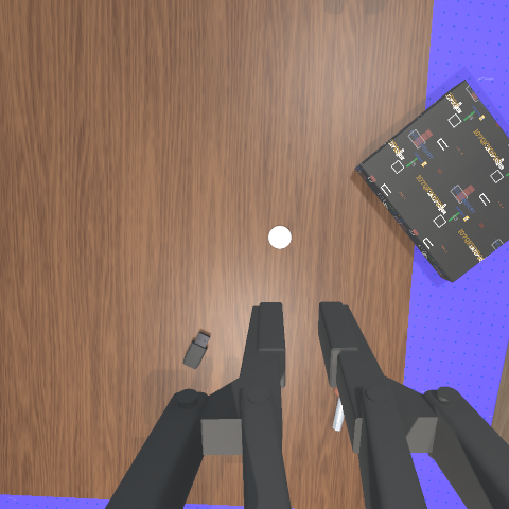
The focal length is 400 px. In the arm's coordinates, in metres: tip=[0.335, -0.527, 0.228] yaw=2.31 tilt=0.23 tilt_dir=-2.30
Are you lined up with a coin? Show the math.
Coin: at (279, 237)
Going straight down, the gripper lands at: (285, 242)
Gap right in the picture ≈ -0.006 m
Gap up in the picture ≈ 0.005 m
Picture right, in the arm's axes = (cos(yaw), sin(yaw)) = (cos(2.31), sin(2.31)) = (-0.674, 0.739)
Picture up, in the arm's axes = (-sin(yaw), cos(yaw)) = (-0.739, -0.674)
Move = gap right · picture right + gap up · picture up = -0.006 · (-0.674, 0.739) + 0.005 · (-0.739, -0.674) = (0.000, -0.008) m
Goal = tip + move = (0.335, -0.527) + (0.000, -0.008) = (0.335, -0.535) m
Length of the move = √(0.000² + (-0.008)²) = 0.008 m
Lined up (within 0.02 m)? 0.008 < 0.02, so yes
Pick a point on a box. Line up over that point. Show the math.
Box: at (456, 182)
Going straight down, the gripper lands at: (285, 242)
Gap right in the picture ≈ 0.152 m
Gap up in the picture ≈ 0.055 m
Picture right, in the arm's axes = (cos(yaw), sin(yaw)) = (cos(2.31), sin(2.31)) = (-0.674, 0.739)
Picture up, in the arm's axes = (-sin(yaw), cos(yaw)) = (-0.739, -0.674)
Move = gap right · picture right + gap up · picture up = 0.152 · (-0.674, 0.739) + 0.055 · (-0.739, -0.674) = (-0.143, 0.075) m
Goal = tip + move = (0.335, -0.527) + (-0.143, 0.075) = (0.192, -0.452) m
Length of the move = √((-0.143)² + 0.075²) = 0.161 m
Lined up before moving (within 0.02 m)? 0.161 ≥ 0.02, so no
